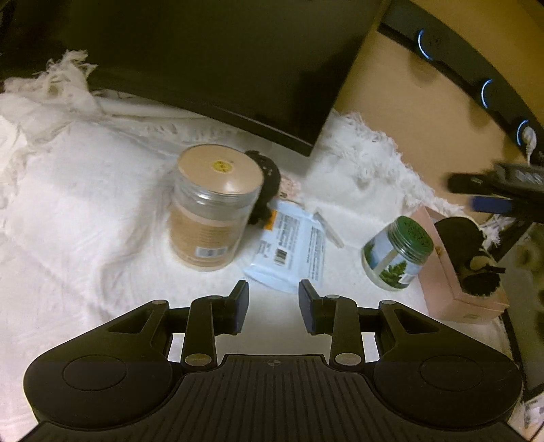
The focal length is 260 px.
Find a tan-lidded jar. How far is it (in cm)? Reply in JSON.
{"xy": [211, 211], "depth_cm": 19.5}
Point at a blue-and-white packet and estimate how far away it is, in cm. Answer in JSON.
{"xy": [289, 248], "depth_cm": 29.7}
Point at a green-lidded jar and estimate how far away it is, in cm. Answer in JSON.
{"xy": [398, 255], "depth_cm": 28.5}
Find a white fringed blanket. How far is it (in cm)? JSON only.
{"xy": [75, 204], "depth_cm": 20.2}
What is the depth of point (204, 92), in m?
0.290
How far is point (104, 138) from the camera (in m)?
0.256
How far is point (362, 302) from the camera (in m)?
0.292
